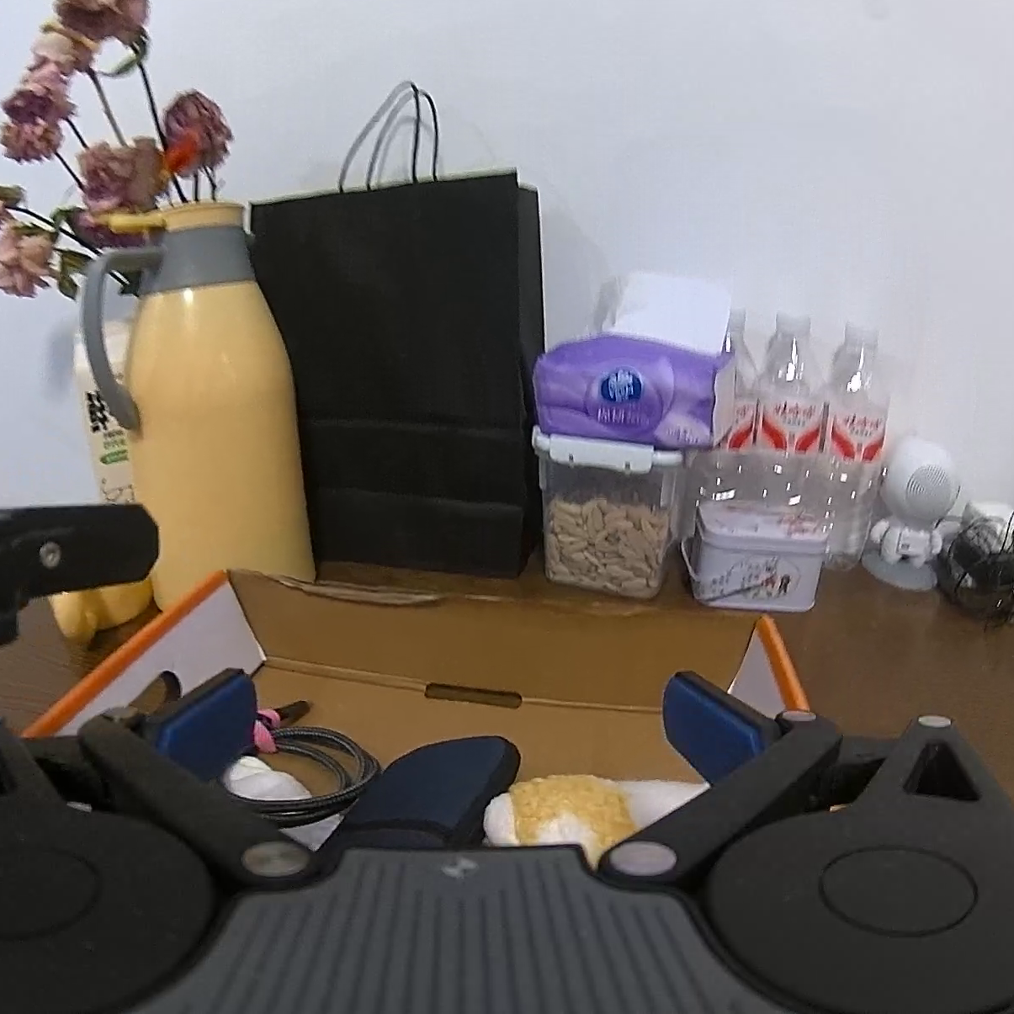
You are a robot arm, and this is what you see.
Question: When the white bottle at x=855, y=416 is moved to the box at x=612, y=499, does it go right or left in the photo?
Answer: left

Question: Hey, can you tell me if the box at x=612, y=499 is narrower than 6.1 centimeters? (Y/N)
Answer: N

